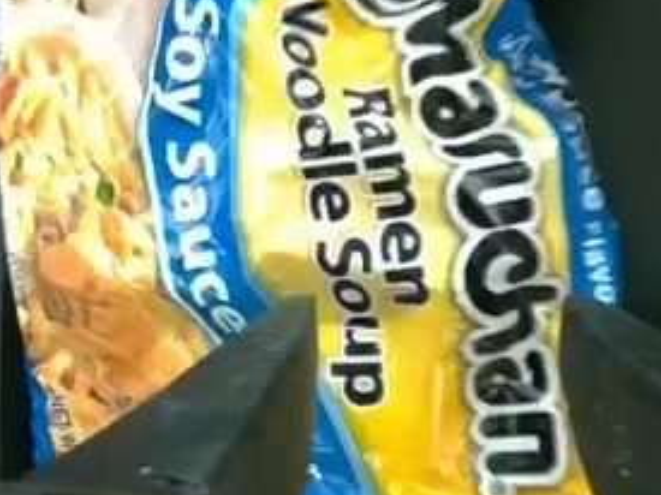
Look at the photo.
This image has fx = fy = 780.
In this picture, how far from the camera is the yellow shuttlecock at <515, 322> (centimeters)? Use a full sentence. I don't see a yellow shuttlecock.
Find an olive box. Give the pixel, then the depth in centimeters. This photo doesn't show any olive box.
